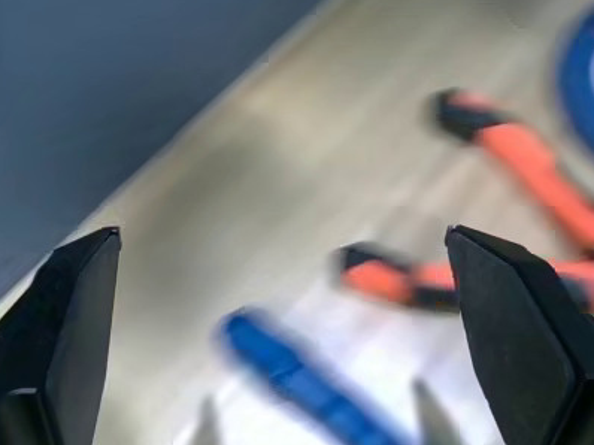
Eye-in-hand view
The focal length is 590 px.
[request] Is it the case that the spot at x=135, y=39 is closer to the camera than the spot at x=279, y=317?
[reply] Yes
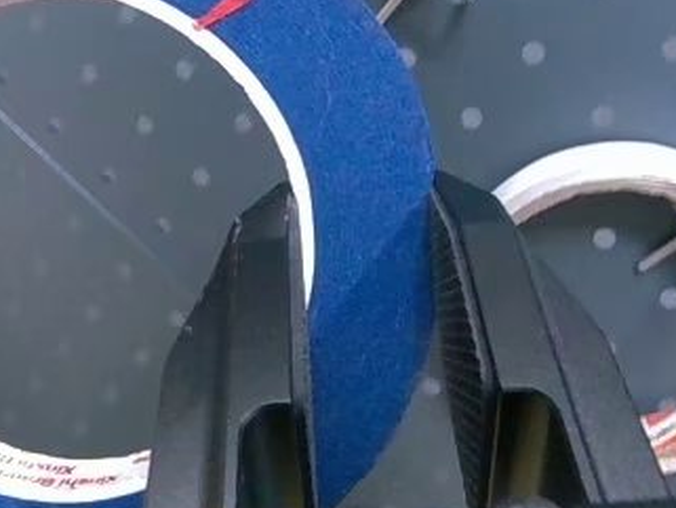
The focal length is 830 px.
[request] Is it the case that the spot at x=479, y=353 is closer to the camera than the spot at x=158, y=161?
[reply] Yes
